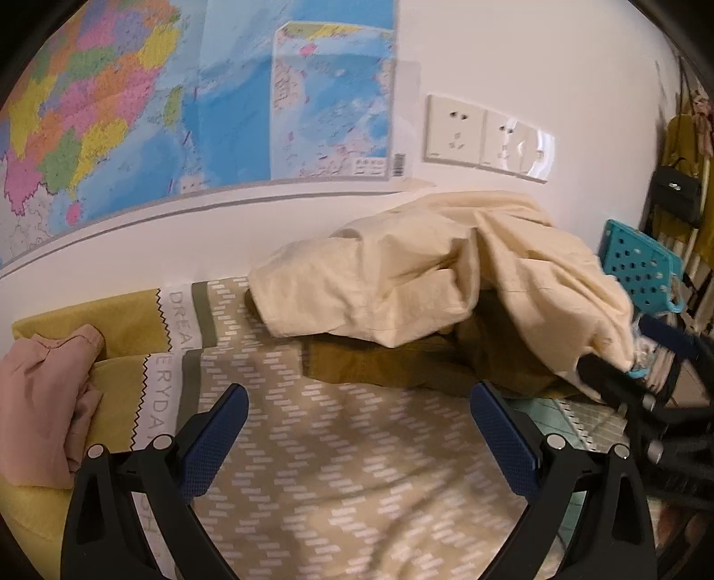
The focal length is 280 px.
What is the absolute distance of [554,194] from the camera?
36.4cm

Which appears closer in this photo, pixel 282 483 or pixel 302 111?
pixel 282 483

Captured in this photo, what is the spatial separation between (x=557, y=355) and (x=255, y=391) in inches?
10.34

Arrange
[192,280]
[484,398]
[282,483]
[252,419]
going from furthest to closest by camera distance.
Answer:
1. [192,280]
2. [252,419]
3. [282,483]
4. [484,398]

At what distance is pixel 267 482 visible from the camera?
0.164 m

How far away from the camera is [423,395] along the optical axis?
0.238 m

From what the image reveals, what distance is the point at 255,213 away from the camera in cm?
28.8

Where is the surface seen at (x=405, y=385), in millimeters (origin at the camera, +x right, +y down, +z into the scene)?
(43, 75, 239)

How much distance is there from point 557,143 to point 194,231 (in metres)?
0.564

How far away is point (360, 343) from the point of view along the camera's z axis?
0.763 feet

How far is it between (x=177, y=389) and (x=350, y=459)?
0.183 m

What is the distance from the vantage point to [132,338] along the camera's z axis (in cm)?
27.4

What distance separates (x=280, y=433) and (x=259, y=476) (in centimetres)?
4.2

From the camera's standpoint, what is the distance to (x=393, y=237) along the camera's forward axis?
0.579 feet

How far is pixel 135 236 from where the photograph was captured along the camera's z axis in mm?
253

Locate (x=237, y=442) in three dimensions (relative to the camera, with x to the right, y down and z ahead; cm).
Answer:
(-9.9, 11.5, 18.9)

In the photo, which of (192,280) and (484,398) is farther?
(192,280)

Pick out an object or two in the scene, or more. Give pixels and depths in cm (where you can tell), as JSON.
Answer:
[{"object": "pink garment", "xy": [40, 393]}, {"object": "teal perforated basket", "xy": [638, 268]}, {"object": "large cream garment", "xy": [424, 277], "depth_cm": 19.3}, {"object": "yellow pillow", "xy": [121, 321]}, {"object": "patterned bedspread", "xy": [335, 469], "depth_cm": 18.0}, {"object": "map", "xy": [134, 112]}]
